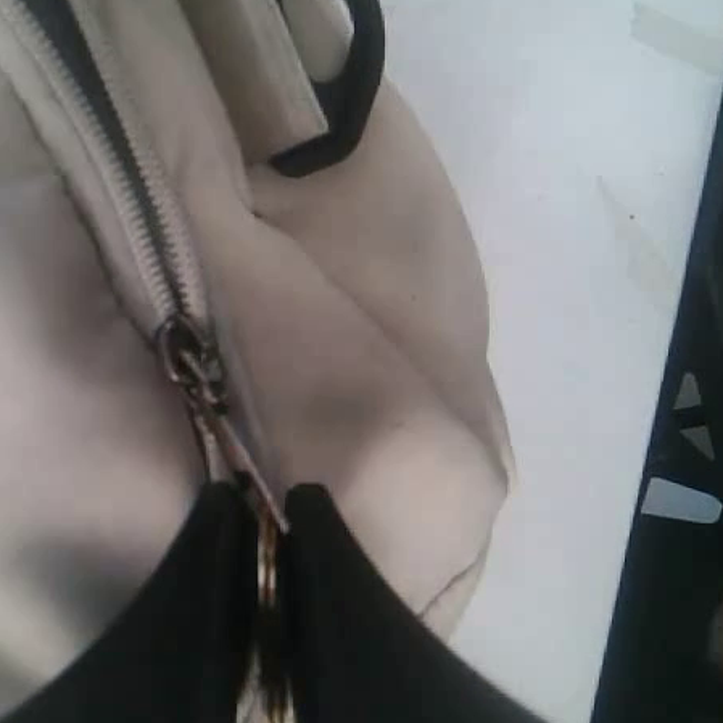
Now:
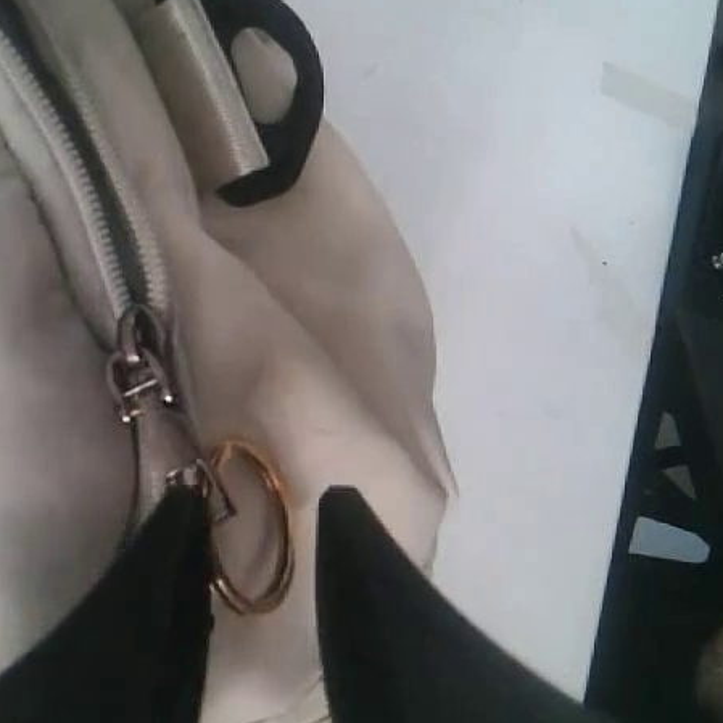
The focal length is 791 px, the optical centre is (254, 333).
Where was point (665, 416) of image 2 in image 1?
[687, 375]
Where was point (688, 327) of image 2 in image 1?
[716, 285]
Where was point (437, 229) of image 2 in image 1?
[457, 180]
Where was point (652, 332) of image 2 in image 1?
[680, 290]
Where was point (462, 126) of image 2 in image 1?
[485, 70]
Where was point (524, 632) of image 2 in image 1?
[543, 599]
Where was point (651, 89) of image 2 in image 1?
[683, 31]
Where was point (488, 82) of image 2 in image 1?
[513, 23]
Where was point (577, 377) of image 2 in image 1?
[601, 337]
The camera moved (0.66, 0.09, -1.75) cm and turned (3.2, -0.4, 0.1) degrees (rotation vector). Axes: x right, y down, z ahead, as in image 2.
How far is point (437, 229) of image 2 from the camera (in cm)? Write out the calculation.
Same point in image 1: (457, 180)
Lens distortion: small
With the camera's turn undone = (457, 180) rotated by (-3.2, 0.4, -0.1) degrees = (461, 225)
Disparity in x = 461 - 437 = 24 px
Pixels from centre = 461 - 254 = 207 px
Depth = (focal length × move right - pixels from centre × move ahead) / disparity = (791 × 0.66 - 207 × (-1.75)) / 24 = (522.06 - (-362.25)) / 24 = 884.31 / 24 = 36.8 cm
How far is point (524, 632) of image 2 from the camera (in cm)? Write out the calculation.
Same point in image 1: (543, 599)
Lens distortion: small
With the camera's turn undone = (543, 599) rotated by (-3.2, 0.4, -0.1) degrees = (556, 649)
Disparity in x = 556 - 524 = 32 px
Pixels from centre = 556 - 254 = 302 px
Depth = (focal length × move right - pixels from centre × move ahead) / disparity = (791 × 0.66 - 302 × (-1.75)) / 32 = (522.06 - (-528.5)) / 32 = 1050.56 / 32 = 32.8 cm
